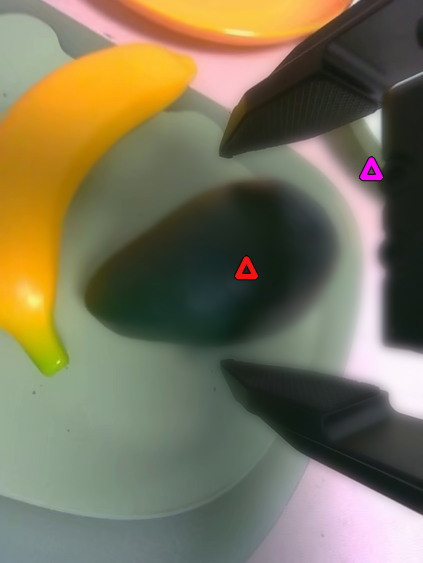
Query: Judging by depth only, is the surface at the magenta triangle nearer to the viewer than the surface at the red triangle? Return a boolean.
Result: False
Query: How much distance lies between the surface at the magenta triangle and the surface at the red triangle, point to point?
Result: ~5.3 inches
